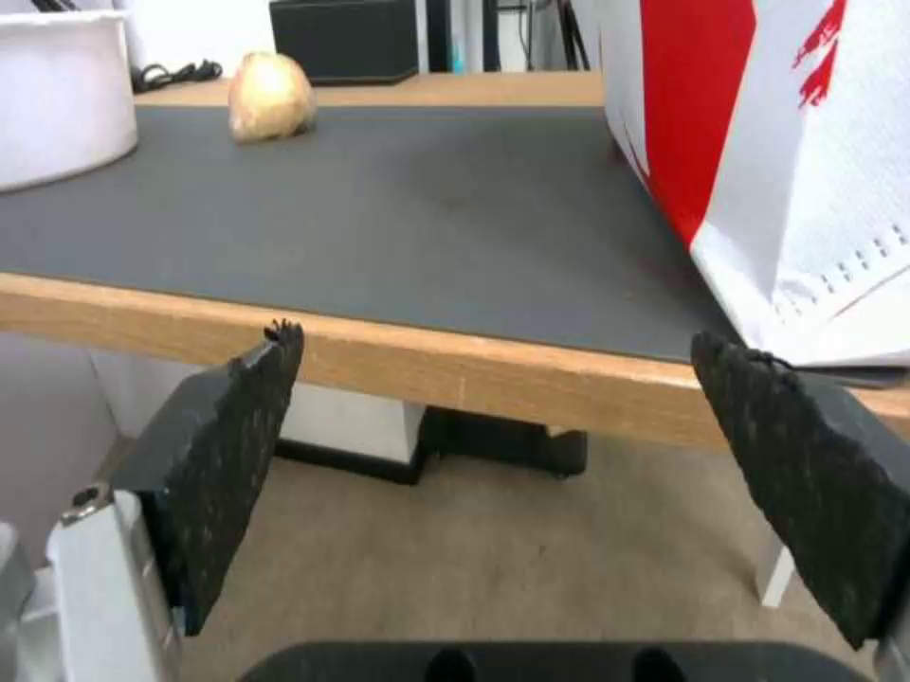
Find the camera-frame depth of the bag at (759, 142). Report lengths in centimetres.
The camera is 16.2 cm from the bag at (759, 142).
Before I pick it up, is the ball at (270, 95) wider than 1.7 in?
Yes
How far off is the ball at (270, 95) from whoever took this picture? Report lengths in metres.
Roughly 0.447 m from the viewpoint.
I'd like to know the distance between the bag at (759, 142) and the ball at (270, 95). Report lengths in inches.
Roughly 16.7 in.
